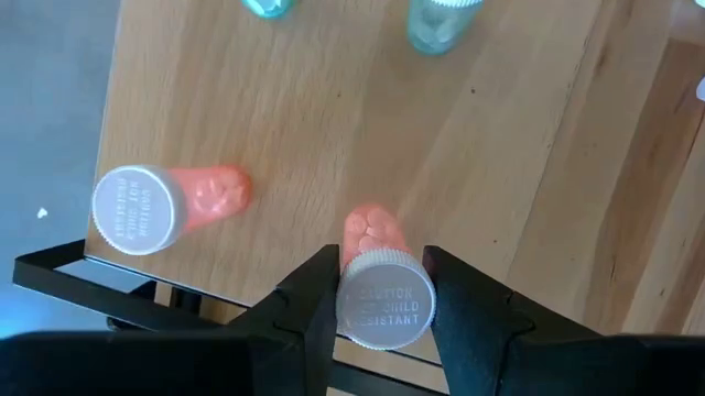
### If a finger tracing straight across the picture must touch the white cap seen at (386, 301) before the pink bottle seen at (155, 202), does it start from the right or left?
right

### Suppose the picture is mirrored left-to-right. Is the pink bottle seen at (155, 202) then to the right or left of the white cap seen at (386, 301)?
right

